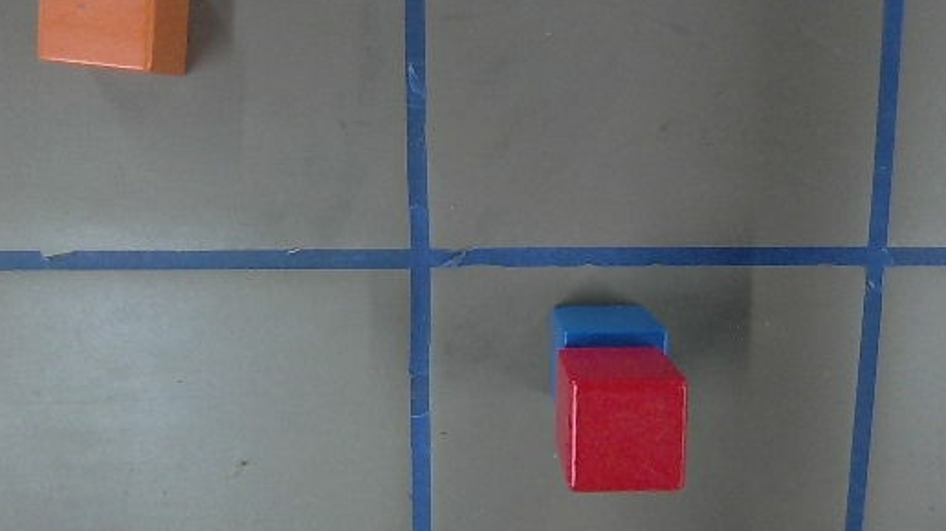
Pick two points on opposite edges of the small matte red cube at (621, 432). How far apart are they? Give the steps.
Actual size ≈ 6.2 cm
Opposite edges: (621, 348), (621, 489)
Apparent size = 489 − 348 = 141 px
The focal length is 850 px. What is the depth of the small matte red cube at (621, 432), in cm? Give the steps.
Depth = focal length × actual size / apparent size = 850 × 6.2 / 141 = 37.4 cm
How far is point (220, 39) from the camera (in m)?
0.41
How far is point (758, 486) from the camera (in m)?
0.46
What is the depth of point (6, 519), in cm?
45.1
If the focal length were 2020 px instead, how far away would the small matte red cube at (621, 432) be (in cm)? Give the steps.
Depth = focal length × actual size / apparent size = 2020 × 6.2 / 141 = 88.8 cm
